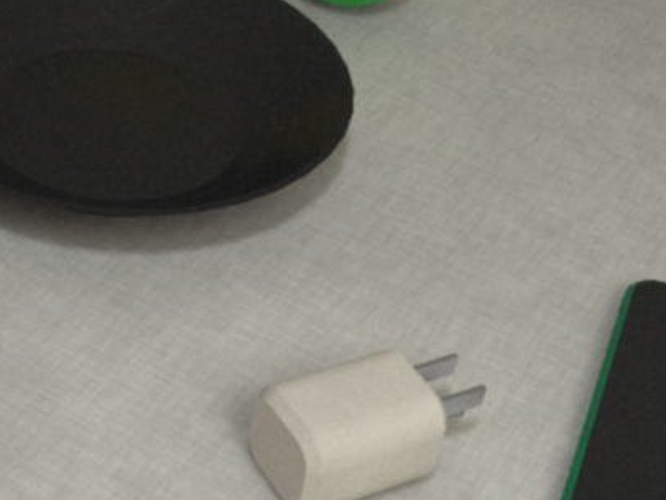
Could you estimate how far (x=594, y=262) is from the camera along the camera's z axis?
1.660ft

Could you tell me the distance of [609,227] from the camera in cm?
52.1

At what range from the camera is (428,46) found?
591mm

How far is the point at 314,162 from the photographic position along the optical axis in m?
0.482

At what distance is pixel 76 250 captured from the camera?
0.470m

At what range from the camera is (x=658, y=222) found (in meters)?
0.528
